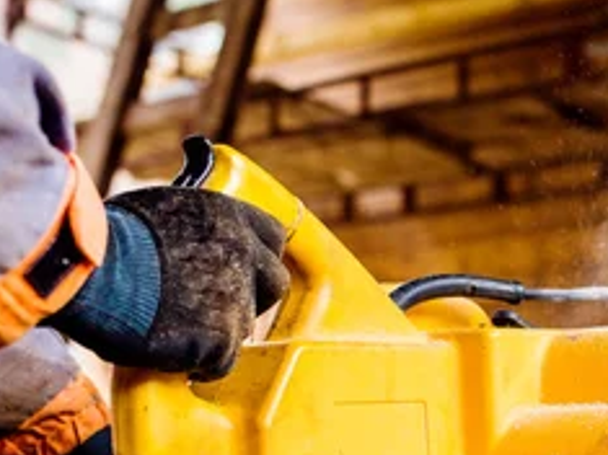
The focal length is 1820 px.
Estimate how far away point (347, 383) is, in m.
1.093
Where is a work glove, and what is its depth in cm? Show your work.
Location: (177, 283)
Edge pixels: (73, 339), (280, 226)
Size in pixels = sqrt((280 - 73)^2 + (339 - 226)^2) = 236 px
Actual size: about 12.8 cm
Distance from the camera = focal length * actual size / size in pixels = 1820 * 12.8 / 236 = 98.7 cm
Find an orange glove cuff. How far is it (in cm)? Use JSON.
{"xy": [16, 288], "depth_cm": 89.1}
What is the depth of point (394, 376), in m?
1.126
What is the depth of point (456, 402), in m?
1.175
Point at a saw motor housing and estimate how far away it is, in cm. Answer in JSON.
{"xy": [456, 414], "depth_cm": 117.0}
